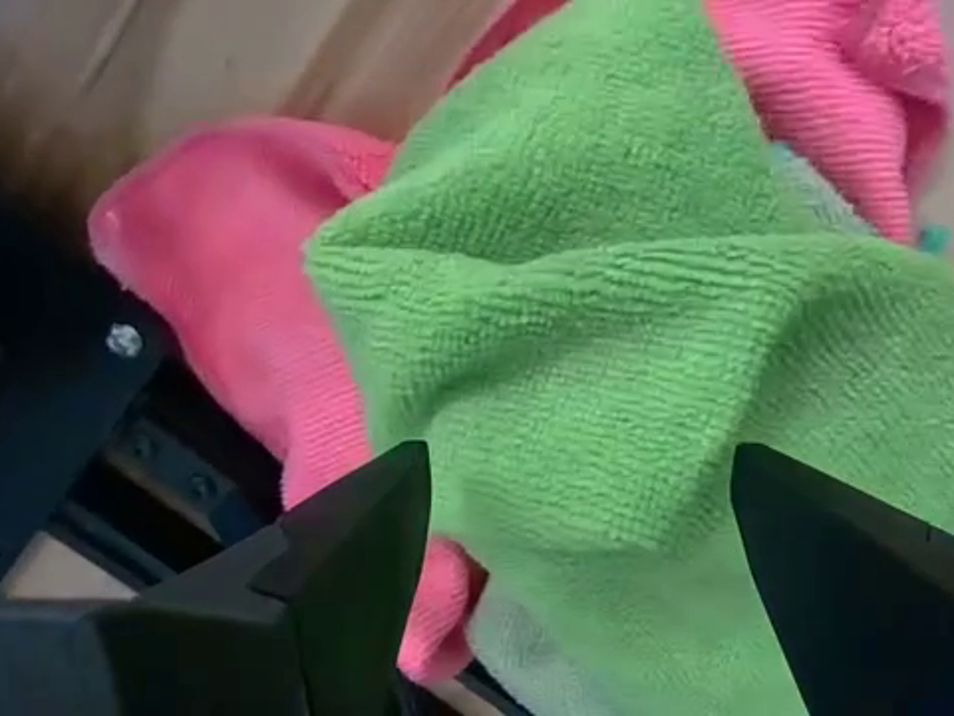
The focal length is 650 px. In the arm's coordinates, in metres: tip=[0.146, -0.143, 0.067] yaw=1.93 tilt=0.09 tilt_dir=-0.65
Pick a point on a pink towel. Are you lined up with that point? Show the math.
Pink towel: at (837, 60)
Where the gripper would land: (590, 460)
Error right in the picture ≈ 0.052 m
Error up in the picture ≈ 0.067 m
Picture right, in the arm's axes = (cos(yaw), sin(yaw)) = (cos(1.93), sin(1.93)) = (-0.352, 0.936)
Picture up, in the arm's axes = (-sin(yaw), cos(yaw)) = (-0.936, -0.352)
Move = error right × picture right + error up × picture up = 0.052 × (-0.352, 0.936) + 0.067 × (-0.936, -0.352) = (-0.081, 0.025) m
Goal = tip + move = (0.146, -0.143) + (-0.081, 0.025) = (0.065, -0.118) m
Distance to move = √((-0.081)² + 0.025²) = 0.085 m
Lined up (within 0.02 m)? 0.085 ≥ 0.02, so no
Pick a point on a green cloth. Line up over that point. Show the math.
Green cloth: at (613, 317)
Where the gripper would land: (590, 460)
Error right in the picture ≈ 0.003 m
Error up in the picture ≈ 0.023 m
Picture right, in the arm's axes = (cos(yaw), sin(yaw)) = (cos(1.93), sin(1.93)) = (-0.352, 0.936)
Picture up, in the arm's axes = (-sin(yaw), cos(yaw)) = (-0.936, -0.352)
Move = error right × picture right + error up × picture up = 0.003 × (-0.352, 0.936) + 0.023 × (-0.936, -0.352) = (-0.023, -0.005) m
Goal = tip + move = (0.146, -0.143) + (-0.023, -0.005) = (0.123, -0.148) m
Distance to move = √((-0.023)² + (-0.005)²) = 0.024 m
Already lined up (within 0.02 m)? 0.024 ≥ 0.02, so no
